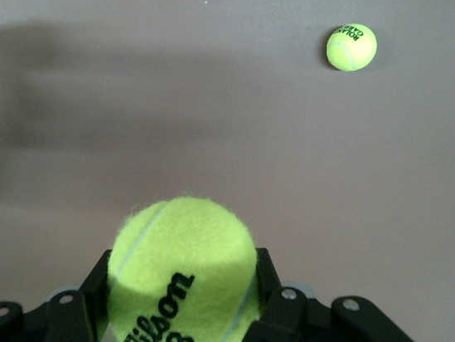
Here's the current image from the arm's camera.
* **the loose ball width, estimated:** 7 cm
